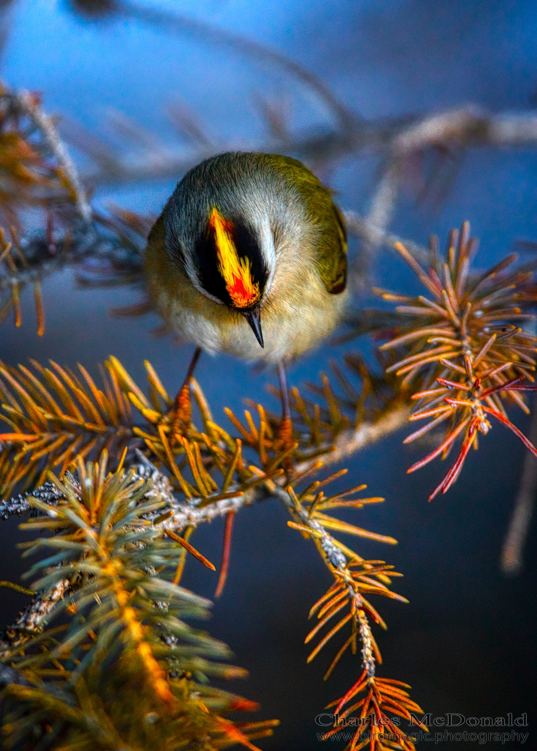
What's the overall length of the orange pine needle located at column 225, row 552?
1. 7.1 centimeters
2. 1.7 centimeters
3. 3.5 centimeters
2
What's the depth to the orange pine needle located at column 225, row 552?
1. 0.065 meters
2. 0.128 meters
2
